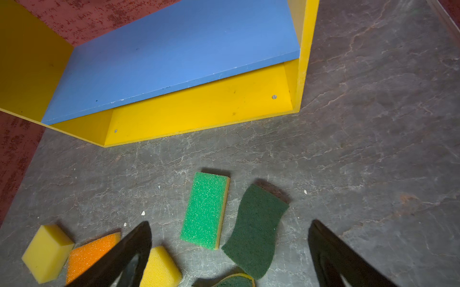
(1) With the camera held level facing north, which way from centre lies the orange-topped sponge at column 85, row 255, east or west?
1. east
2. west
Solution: 2
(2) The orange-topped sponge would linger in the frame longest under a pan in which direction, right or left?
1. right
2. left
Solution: 2
